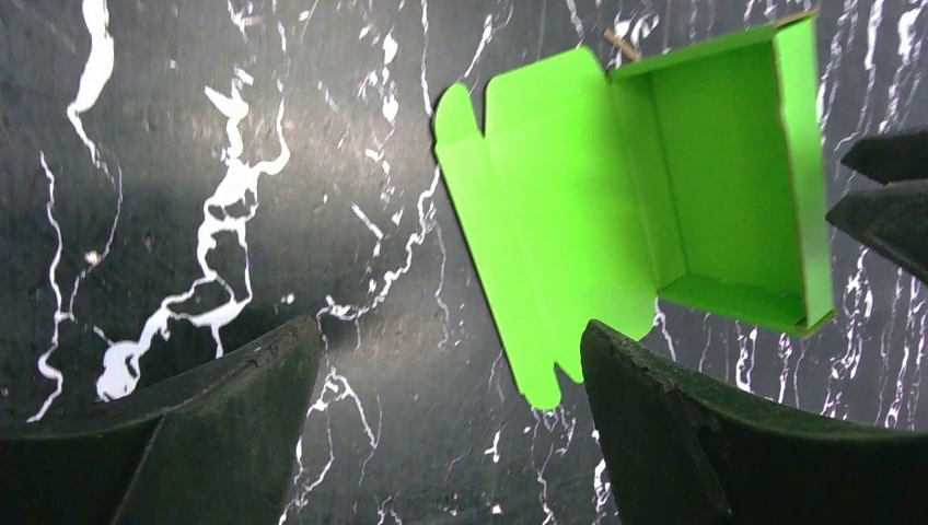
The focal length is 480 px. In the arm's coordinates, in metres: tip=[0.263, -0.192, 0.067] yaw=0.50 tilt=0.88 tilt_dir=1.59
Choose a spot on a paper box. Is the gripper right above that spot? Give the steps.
Paper box: at (636, 181)
Spot straight below the gripper: (388, 295)
Gap right in the image ≈ 0.137 m
Gap up in the image ≈ 0.051 m
Image right, in the arm's axes = (cos(yaw), sin(yaw)) = (cos(0.50), sin(0.50)) = (0.878, 0.479)
Image up, in the arm's axes = (-sin(yaw), cos(yaw)) = (-0.479, 0.878)
Move = gap right × image right + gap up × image up = 0.137 × (0.878, 0.479) + 0.051 × (-0.479, 0.878) = (0.096, 0.110) m
New position = tip + move = (0.263, -0.192) + (0.096, 0.110) = (0.359, -0.082) m
Length of the move = √(0.096² + 0.110²) = 0.146 m
Lined up (within 0.02 m)? 0.146 ≥ 0.02, so no
